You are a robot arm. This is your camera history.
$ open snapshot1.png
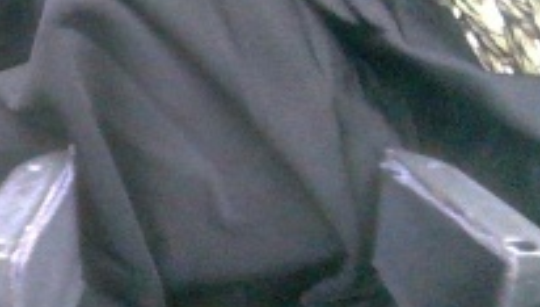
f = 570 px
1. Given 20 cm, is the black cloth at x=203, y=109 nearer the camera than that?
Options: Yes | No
Yes
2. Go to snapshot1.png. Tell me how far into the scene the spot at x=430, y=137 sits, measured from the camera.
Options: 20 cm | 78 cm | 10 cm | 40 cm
10 cm
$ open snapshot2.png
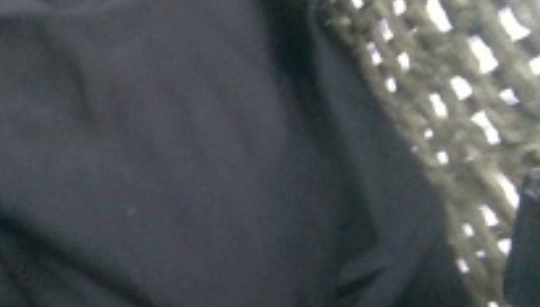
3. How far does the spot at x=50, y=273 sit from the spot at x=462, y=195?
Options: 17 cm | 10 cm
10 cm
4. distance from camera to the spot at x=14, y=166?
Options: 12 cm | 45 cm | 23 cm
12 cm
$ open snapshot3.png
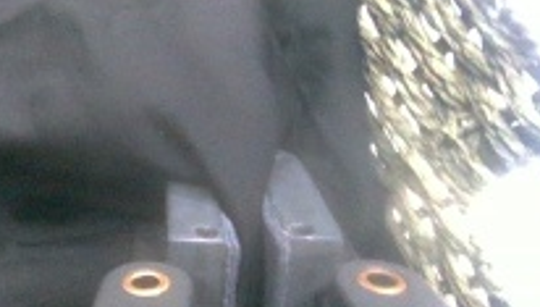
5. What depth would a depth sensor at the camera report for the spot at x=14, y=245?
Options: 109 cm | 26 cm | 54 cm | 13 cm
13 cm
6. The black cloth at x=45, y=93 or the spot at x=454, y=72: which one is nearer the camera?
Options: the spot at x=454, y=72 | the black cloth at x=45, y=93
the black cloth at x=45, y=93
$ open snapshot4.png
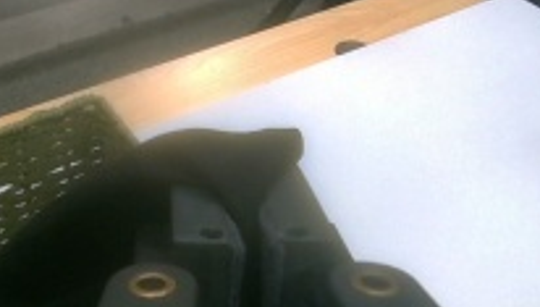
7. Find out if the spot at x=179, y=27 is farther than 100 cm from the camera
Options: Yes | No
Yes
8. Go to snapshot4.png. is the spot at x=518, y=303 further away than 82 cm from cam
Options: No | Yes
No
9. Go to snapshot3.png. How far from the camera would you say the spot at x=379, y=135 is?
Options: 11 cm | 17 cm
17 cm
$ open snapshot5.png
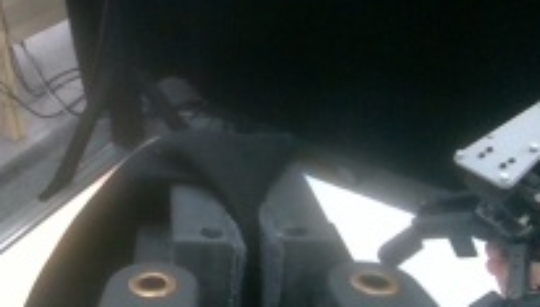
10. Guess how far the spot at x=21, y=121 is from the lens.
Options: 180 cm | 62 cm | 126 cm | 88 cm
180 cm
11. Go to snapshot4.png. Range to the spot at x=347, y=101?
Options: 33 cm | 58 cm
58 cm
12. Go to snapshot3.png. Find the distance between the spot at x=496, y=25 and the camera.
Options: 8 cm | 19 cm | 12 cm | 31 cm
12 cm
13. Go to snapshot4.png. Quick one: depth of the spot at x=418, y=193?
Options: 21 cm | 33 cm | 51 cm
51 cm
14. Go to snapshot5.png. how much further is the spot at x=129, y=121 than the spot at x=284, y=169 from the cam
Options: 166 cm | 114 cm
166 cm
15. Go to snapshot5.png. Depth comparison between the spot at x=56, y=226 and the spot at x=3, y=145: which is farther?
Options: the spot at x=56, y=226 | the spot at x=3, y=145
the spot at x=3, y=145
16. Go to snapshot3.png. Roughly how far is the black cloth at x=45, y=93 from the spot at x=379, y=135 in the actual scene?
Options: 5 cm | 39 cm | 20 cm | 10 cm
10 cm
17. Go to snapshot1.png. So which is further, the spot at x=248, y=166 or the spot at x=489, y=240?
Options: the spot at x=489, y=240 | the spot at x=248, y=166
the spot at x=248, y=166
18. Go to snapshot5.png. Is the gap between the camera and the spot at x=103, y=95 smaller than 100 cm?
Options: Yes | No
No
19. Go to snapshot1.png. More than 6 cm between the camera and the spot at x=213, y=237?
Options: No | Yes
Yes
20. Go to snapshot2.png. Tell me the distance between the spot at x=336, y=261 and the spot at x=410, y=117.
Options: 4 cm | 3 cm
4 cm
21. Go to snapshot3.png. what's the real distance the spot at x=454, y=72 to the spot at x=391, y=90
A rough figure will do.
2 cm
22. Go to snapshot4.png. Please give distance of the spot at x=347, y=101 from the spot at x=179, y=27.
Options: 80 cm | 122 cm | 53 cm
122 cm
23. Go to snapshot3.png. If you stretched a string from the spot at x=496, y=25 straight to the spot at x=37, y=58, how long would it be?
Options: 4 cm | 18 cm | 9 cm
9 cm
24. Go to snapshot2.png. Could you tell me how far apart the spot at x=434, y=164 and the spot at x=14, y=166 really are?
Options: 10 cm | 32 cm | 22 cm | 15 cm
10 cm
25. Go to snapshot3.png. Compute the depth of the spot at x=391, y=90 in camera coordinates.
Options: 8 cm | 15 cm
15 cm
